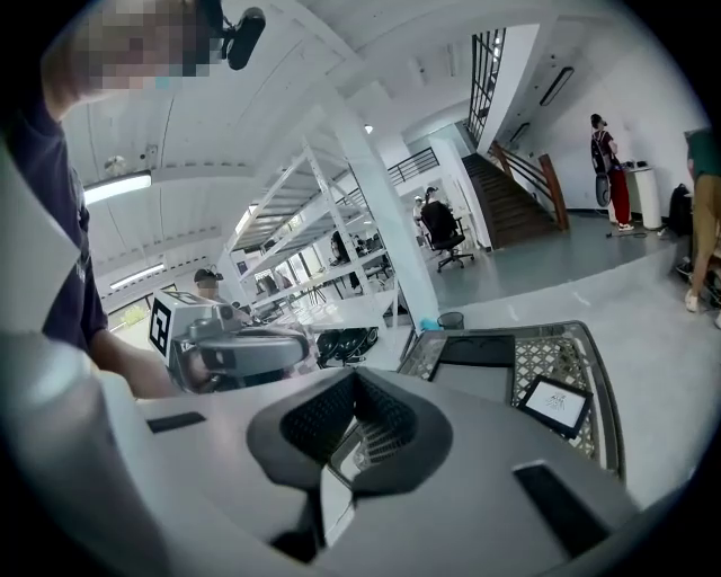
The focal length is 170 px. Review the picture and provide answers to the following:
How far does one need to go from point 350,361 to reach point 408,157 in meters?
7.326

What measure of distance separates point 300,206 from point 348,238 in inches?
46.54

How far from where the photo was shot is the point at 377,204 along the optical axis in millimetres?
1328

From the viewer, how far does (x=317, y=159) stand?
1037 millimetres

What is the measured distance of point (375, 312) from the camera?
115.9 cm

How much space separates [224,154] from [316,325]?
231.1cm

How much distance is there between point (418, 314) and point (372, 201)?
1.099 meters

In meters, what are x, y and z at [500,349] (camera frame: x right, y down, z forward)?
(0.360, 0.167, 0.344)

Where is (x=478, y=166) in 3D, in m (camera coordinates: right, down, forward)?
(3.613, -3.614, 3.926)

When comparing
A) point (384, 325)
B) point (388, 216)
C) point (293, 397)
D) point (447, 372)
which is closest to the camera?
point (293, 397)

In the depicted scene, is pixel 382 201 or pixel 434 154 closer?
pixel 382 201

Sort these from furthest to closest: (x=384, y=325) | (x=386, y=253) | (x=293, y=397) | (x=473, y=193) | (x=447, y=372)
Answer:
(x=473, y=193), (x=386, y=253), (x=384, y=325), (x=447, y=372), (x=293, y=397)

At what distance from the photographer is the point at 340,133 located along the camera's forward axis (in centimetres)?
121.0

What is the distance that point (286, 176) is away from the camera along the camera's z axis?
1078mm

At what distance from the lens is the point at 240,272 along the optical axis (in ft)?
16.092

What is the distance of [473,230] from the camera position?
2.925 metres

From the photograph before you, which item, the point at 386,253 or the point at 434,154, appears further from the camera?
the point at 434,154

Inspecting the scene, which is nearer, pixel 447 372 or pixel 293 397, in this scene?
pixel 293 397

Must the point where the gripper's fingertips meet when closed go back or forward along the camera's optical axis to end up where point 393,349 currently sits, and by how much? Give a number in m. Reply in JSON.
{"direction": "forward", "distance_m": 1.135}

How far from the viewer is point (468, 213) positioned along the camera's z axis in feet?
9.176

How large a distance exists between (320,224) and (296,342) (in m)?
1.361

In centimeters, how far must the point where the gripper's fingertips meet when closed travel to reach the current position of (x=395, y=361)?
131.9

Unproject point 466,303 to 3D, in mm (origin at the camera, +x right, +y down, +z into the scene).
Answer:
(1011, 182, 1442)

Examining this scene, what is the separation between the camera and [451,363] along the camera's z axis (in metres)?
0.404

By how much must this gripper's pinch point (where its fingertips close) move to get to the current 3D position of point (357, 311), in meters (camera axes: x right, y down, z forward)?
(-0.012, 0.189, 1.391)

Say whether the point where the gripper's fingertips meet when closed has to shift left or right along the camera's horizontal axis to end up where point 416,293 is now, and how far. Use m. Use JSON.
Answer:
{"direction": "right", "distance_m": 0.509}

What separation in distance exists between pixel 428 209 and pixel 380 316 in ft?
7.797
